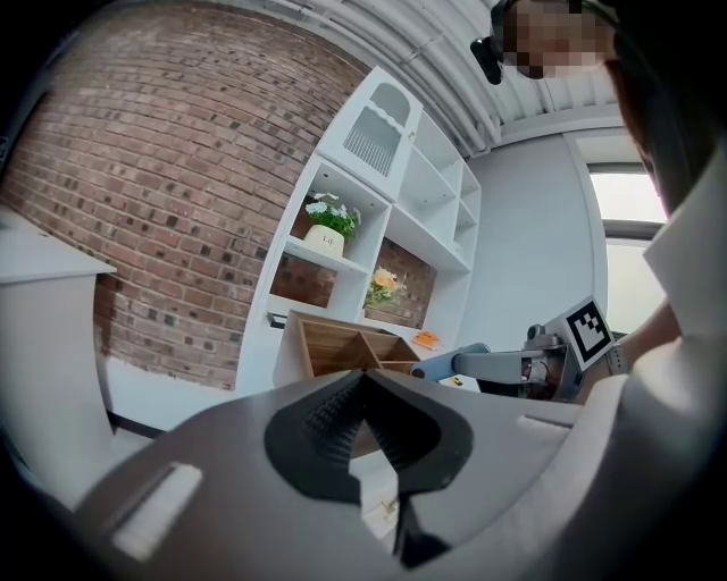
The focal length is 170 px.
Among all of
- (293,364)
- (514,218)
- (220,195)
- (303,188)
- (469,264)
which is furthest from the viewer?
(514,218)

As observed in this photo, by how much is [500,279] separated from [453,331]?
0.58m

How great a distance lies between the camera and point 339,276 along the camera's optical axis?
0.69m

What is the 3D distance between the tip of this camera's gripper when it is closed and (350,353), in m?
0.14

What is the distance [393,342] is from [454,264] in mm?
820

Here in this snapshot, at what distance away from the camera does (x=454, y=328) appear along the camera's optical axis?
926 millimetres

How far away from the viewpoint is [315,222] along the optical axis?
494 mm

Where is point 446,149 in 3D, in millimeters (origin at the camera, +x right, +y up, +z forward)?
(497, 817, 793)

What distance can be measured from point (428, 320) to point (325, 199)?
3.147 ft

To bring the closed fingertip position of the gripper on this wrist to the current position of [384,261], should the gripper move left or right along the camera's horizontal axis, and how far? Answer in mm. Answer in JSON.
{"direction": "right", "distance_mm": 115}

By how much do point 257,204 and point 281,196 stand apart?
4.14 inches

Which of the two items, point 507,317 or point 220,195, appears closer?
point 220,195

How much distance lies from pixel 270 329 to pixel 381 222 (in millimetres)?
473

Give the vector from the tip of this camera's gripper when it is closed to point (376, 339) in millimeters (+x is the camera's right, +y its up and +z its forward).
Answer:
(15, -37, 170)

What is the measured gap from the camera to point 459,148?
1.36 metres

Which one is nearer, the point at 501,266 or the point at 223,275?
the point at 223,275

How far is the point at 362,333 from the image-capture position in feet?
0.80

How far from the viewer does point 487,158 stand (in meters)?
1.29

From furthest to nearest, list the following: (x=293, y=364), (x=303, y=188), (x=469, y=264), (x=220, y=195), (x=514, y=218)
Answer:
(x=514, y=218)
(x=469, y=264)
(x=220, y=195)
(x=303, y=188)
(x=293, y=364)

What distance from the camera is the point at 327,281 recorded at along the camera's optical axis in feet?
2.59

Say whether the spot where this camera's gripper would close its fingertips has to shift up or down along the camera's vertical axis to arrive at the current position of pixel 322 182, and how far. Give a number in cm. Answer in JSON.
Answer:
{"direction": "up", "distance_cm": 39.5}

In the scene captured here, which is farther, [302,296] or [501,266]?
[501,266]

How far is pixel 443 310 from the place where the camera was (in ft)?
3.35

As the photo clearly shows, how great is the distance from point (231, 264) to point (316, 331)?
57.9cm

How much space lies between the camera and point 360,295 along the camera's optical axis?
527 millimetres

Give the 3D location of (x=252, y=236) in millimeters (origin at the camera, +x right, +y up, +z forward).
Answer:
(-434, 197, 593)

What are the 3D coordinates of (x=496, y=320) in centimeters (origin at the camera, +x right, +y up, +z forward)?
(93.1, -23.7, 100.3)
